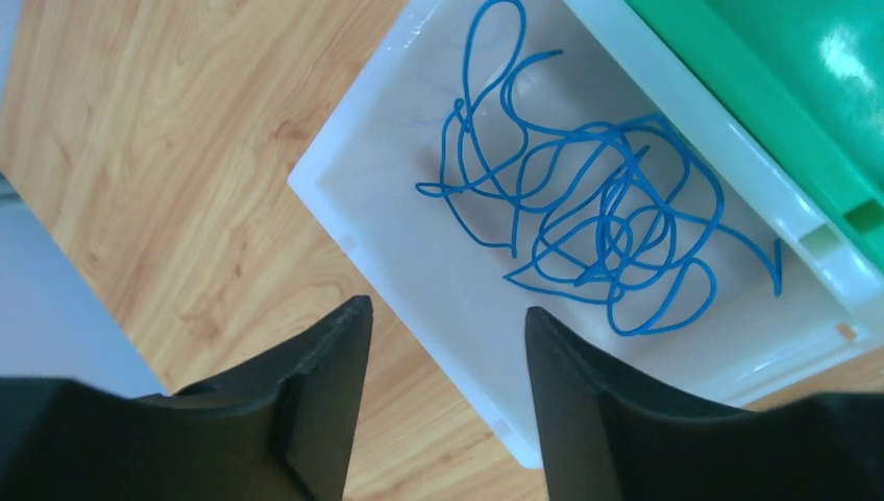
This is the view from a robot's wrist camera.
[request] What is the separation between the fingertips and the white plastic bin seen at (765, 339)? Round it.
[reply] 4 in from the fingertips.
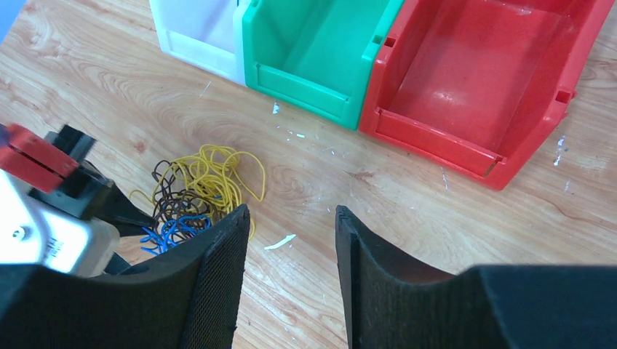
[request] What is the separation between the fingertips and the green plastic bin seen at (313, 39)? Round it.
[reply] 10 in from the fingertips.
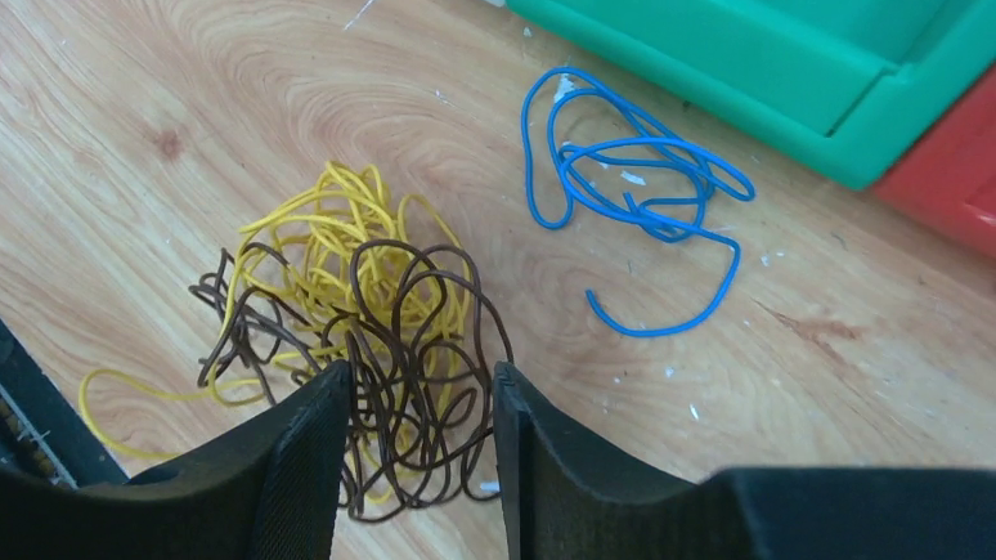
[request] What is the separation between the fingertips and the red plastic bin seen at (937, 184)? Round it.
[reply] 5 in from the fingertips.
